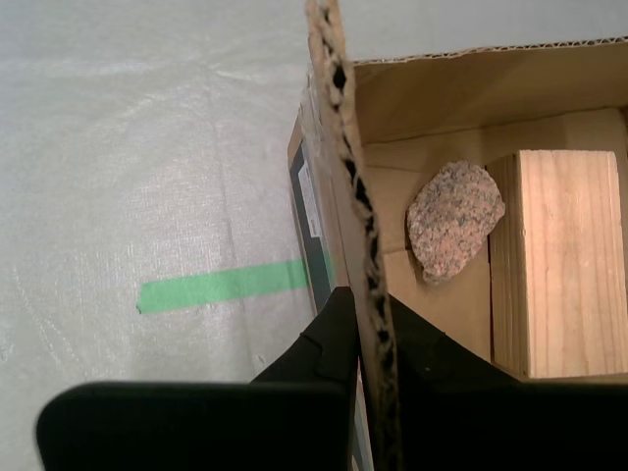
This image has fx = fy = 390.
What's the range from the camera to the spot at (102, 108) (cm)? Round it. 26 centimetres
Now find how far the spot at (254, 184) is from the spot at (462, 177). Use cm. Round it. 14 centimetres
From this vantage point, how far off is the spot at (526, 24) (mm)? 333 millimetres
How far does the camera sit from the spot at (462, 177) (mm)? 245 millimetres
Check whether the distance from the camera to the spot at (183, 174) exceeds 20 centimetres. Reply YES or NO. YES
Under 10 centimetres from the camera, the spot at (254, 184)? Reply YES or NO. NO
